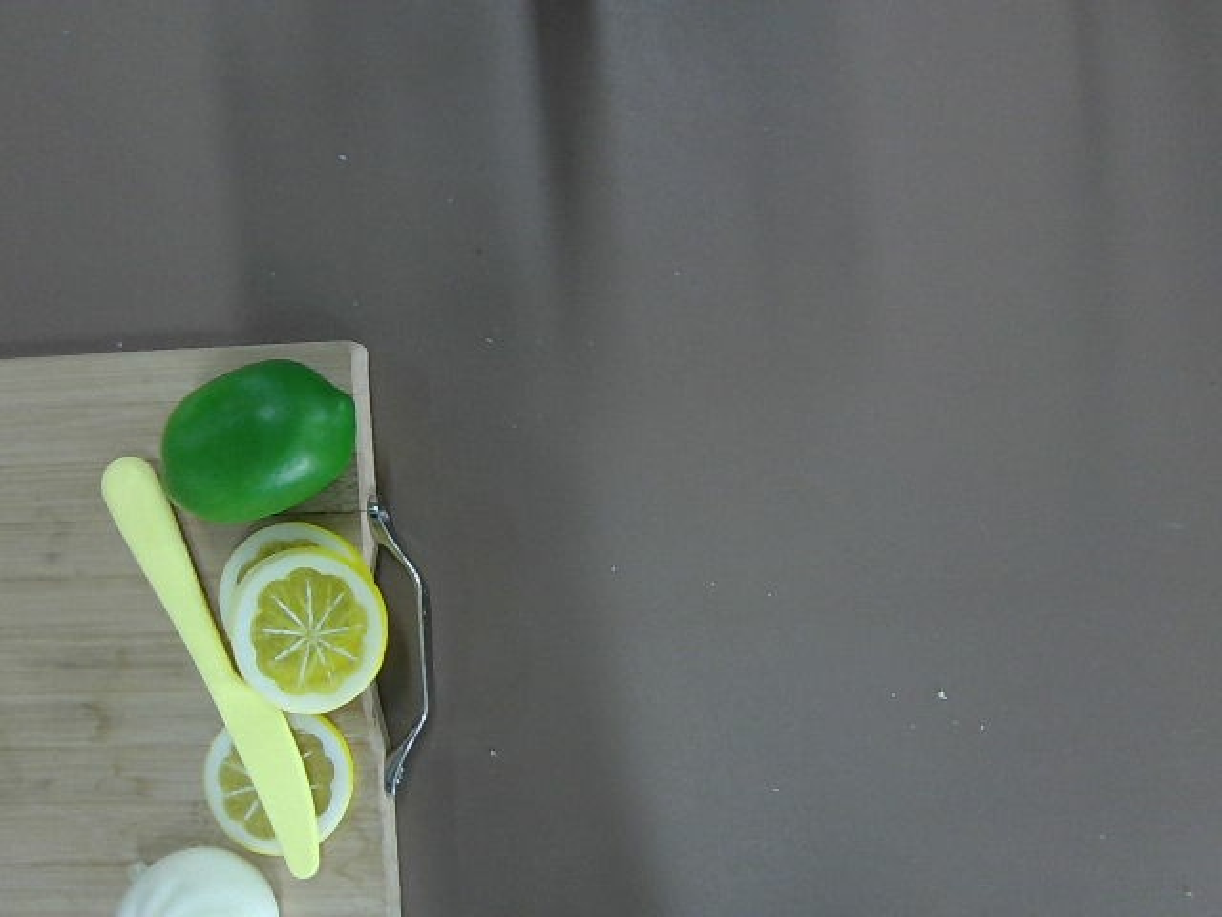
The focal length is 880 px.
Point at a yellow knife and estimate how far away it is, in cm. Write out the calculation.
Position in the image: (134, 495)
Endpoints: (119, 458), (318, 856)
Apparent size = √((318 - 119)² + (856 - 458)²) = 445 px
True size ≈ 16.8 cm
Distance from the camera = focal length · true size / apparent size = 880 · 16.8 / 445 = 33.2 cm
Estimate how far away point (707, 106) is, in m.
0.34
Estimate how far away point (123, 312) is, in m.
0.35
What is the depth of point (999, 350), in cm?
33.3
